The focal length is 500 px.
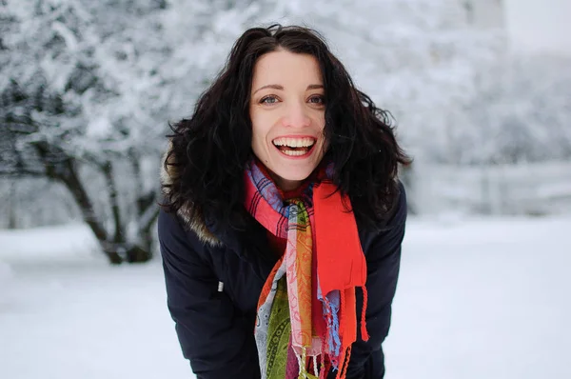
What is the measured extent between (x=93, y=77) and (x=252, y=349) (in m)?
4.33

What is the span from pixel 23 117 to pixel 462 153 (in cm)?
2094

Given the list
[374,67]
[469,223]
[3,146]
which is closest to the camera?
[3,146]

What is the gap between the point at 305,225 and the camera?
60.2 inches

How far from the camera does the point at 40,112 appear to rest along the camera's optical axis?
16.8ft

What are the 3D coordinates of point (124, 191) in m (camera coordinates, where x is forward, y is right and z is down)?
(6.48, -2.11, 0.03)

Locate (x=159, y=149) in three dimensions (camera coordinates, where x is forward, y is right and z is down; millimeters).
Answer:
(5781, -1471, -472)

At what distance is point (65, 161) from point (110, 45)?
155 cm

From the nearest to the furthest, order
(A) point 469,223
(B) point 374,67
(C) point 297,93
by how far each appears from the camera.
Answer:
1. (C) point 297,93
2. (B) point 374,67
3. (A) point 469,223

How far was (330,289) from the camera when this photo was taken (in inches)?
57.3

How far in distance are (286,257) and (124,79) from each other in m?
3.99

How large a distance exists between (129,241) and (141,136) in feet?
4.87

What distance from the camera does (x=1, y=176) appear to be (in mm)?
5828

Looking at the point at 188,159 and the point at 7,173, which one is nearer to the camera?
the point at 188,159

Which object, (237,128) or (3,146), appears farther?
(3,146)

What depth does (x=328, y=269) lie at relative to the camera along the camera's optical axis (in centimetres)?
147

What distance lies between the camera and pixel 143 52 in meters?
5.38

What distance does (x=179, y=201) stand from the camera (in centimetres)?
156

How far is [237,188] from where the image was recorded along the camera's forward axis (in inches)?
62.0

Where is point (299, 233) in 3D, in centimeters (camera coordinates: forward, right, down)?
(151, 4, 13)

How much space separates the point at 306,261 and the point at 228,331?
38cm

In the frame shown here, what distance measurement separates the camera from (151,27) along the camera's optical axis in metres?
5.53
